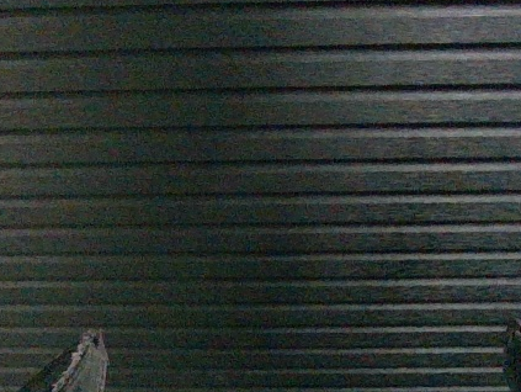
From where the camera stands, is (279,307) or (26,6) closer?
(26,6)

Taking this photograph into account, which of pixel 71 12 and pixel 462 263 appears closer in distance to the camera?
pixel 71 12

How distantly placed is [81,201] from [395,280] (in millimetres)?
224

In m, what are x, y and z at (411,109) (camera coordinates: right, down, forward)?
(0.089, -0.051, 0.295)

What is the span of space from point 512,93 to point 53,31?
0.266 metres

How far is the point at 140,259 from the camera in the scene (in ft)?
1.139

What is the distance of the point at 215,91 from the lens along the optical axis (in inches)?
11.48

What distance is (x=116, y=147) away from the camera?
310 millimetres

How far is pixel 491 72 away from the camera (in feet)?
0.938

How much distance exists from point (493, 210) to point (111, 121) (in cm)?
25.2

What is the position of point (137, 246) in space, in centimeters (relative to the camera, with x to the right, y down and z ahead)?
(-8.6, 3.6, 34.2)

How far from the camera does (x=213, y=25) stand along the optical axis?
0.904 ft

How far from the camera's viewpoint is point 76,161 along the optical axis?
0.315 metres

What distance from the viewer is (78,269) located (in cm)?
35.4

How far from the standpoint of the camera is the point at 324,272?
1.143 ft

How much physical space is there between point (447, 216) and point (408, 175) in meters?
0.042

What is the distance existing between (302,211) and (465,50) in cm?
13.5

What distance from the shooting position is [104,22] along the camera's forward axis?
27.7 centimetres

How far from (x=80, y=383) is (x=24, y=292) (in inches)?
12.61

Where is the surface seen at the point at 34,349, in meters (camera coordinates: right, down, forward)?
(-0.185, 0.125, 0.394)

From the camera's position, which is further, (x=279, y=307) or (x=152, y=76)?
(x=279, y=307)
